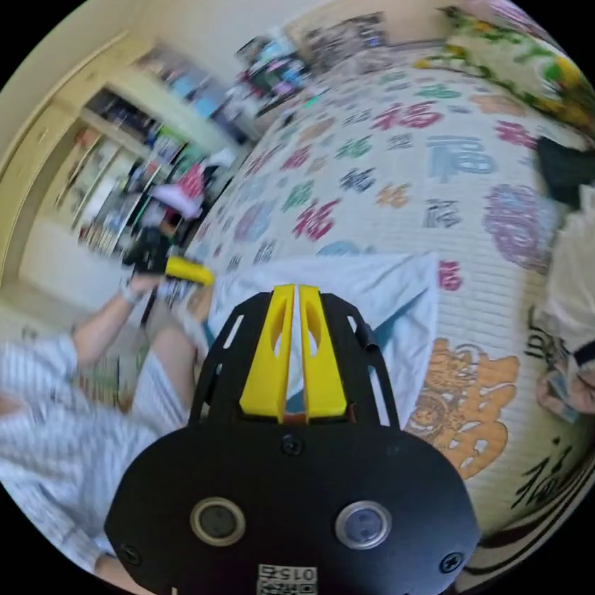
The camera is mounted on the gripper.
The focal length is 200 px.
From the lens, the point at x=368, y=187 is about 0.341 m away.
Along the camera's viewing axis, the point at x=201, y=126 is 1.610 m out.
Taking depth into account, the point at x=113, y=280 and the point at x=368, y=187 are 2.902 m apart.
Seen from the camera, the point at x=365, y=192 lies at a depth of 0.341 m.
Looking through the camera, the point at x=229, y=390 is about 0.063 m away.
